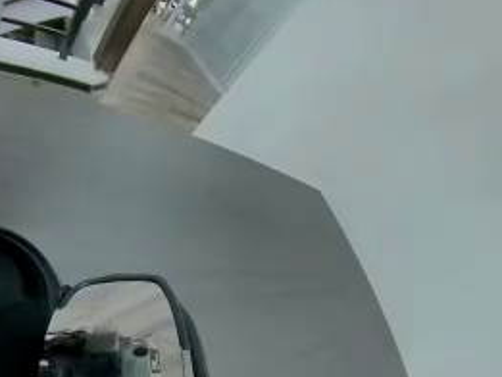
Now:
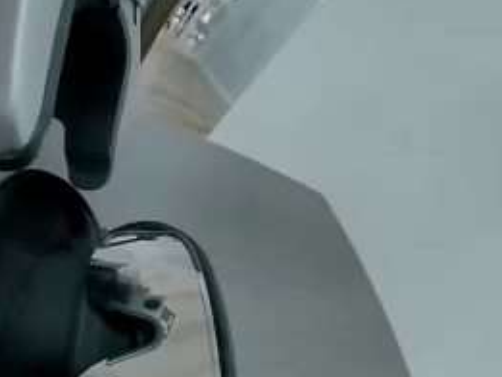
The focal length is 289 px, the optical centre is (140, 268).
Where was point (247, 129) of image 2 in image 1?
[235, 124]
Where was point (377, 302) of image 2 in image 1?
[373, 301]
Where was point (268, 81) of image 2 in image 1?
[258, 68]
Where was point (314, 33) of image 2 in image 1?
[307, 18]
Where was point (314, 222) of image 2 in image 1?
[309, 219]
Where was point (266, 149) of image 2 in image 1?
[257, 138]
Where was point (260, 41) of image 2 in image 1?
[248, 26]
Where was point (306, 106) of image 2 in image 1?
[299, 94]
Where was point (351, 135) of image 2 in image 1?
[346, 125]
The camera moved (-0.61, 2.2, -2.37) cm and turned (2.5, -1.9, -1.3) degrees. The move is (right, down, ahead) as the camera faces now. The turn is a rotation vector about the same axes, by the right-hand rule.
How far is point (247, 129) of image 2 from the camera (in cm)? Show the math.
Match in image 1: (235, 124)
Lens distortion: too large to triangulate
Depth by eye ≈ 72.0 cm
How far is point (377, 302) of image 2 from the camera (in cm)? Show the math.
Match in image 1: (373, 301)
Lens distortion: too large to triangulate
Depth by eye ≈ 41.0 cm
